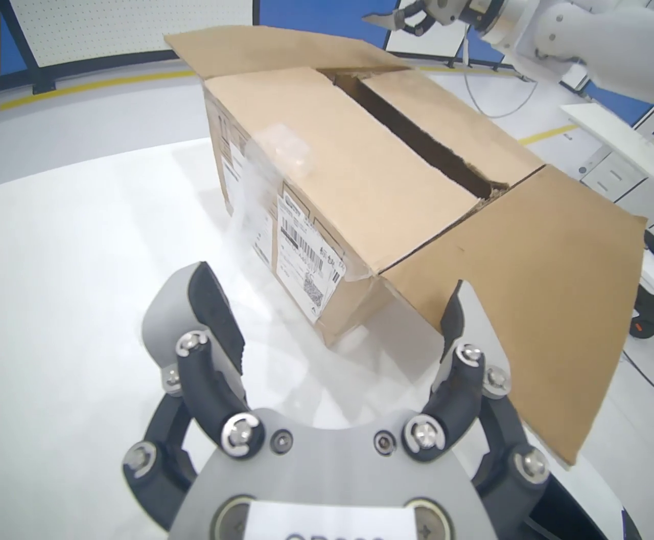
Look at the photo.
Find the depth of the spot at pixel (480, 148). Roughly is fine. Approx. 10 inches.
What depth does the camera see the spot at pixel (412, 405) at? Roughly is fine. Approx. 10 inches.
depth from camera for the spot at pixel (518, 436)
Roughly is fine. Approx. 3 inches.
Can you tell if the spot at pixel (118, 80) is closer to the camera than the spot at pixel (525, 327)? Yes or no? No.
